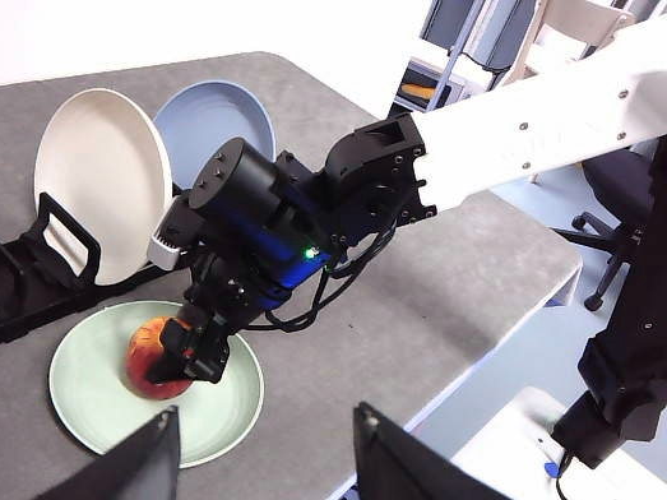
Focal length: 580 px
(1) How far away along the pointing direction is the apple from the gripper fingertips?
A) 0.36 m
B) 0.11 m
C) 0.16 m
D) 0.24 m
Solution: A
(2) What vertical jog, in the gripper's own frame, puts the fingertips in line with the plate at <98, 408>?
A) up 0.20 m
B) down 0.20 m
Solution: B
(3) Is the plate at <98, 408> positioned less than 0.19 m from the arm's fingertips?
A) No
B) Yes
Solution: A
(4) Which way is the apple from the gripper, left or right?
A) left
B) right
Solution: A
